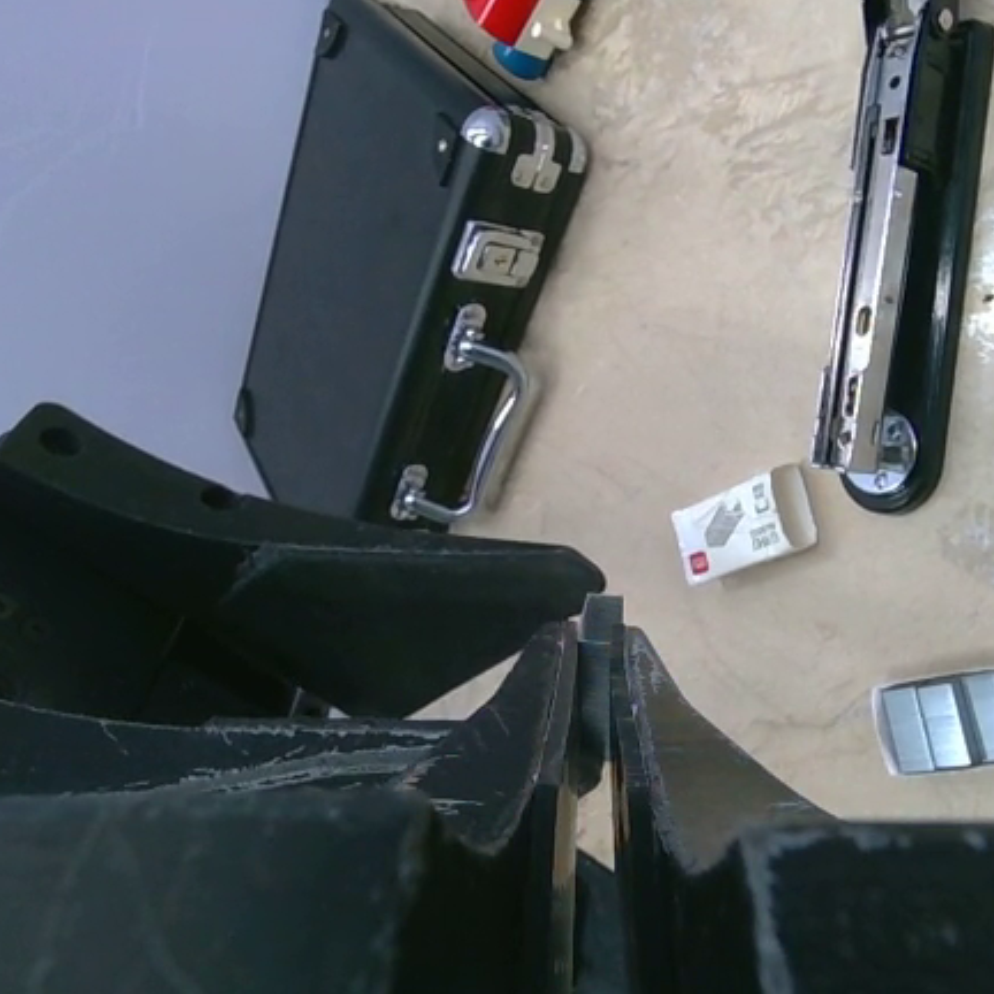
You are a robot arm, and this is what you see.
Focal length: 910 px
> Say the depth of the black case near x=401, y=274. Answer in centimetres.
about 43.7 cm
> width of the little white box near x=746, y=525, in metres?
about 0.029 m
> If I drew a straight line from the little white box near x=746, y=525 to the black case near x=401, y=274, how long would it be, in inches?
about 8.7 in
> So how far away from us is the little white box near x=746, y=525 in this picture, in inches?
about 13.2 in
